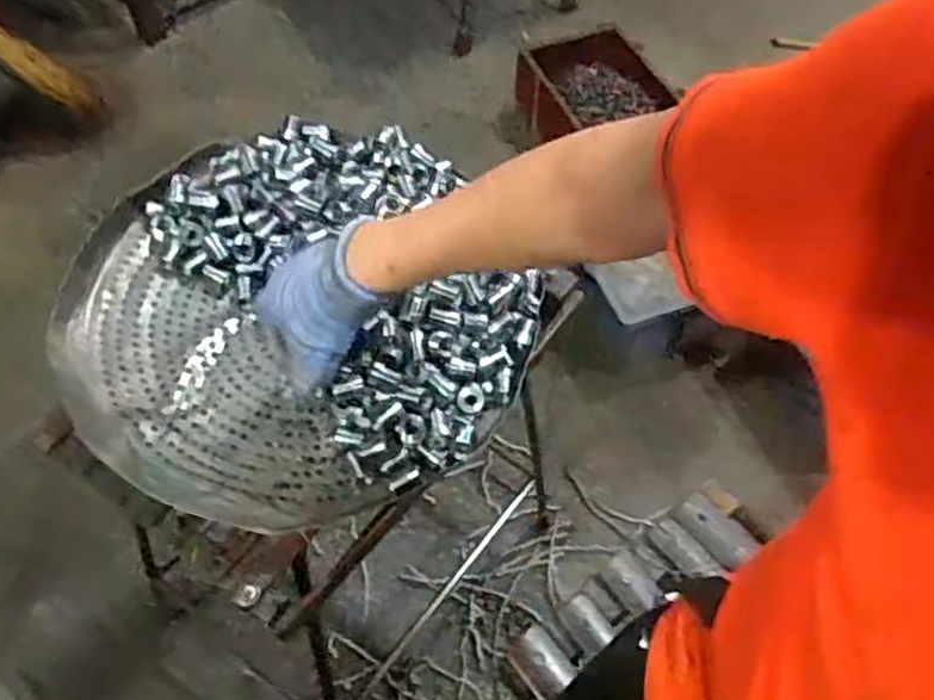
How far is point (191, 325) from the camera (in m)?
0.633
